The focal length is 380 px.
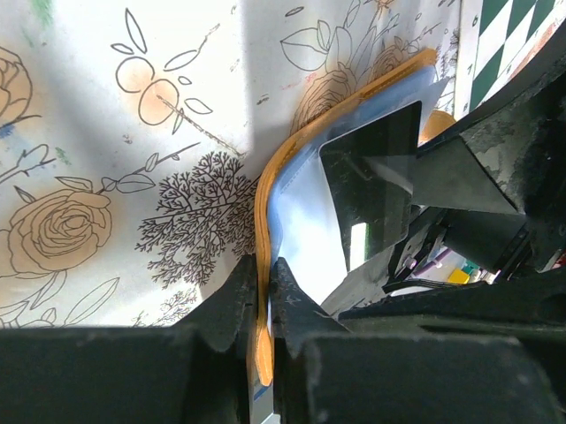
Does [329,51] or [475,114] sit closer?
[329,51]

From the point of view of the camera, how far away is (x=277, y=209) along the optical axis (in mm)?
146

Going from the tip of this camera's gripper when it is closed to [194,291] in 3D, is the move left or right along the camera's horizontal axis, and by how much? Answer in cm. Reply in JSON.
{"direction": "left", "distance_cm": 2.9}

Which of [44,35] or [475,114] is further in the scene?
[475,114]

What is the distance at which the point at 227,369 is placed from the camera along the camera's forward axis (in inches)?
1.81

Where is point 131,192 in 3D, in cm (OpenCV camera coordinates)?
(-4.4, -0.6, 10.8)

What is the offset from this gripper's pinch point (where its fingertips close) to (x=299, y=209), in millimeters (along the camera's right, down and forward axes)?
(15, -21, 10)

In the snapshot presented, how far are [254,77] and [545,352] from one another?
123mm

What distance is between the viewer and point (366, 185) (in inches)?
6.96

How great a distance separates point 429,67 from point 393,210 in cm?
7.4

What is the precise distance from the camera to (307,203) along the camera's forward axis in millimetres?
161

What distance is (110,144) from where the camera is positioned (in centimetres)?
9.6

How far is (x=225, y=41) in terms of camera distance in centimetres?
10.6

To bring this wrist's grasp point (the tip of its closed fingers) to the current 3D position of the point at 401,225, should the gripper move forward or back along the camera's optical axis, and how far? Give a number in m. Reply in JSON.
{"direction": "forward", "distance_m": 0.060}

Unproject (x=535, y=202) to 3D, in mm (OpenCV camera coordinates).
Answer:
(120, -4, 184)

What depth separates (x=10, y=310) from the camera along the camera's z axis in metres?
0.098

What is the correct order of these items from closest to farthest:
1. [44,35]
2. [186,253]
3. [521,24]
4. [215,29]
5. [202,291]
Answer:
[44,35] < [215,29] < [186,253] < [202,291] < [521,24]

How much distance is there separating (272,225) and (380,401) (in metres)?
0.114

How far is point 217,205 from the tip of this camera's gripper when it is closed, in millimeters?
30

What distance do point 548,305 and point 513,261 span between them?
0.887 ft

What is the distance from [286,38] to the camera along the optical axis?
0.121 m

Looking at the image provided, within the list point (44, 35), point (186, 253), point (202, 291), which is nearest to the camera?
point (44, 35)

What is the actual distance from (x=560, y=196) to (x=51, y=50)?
18.6 cm

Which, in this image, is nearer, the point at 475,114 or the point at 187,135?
the point at 187,135

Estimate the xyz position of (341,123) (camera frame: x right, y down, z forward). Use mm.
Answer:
(25, -38, 162)

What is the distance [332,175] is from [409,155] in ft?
0.142

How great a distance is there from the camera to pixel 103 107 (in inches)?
3.54
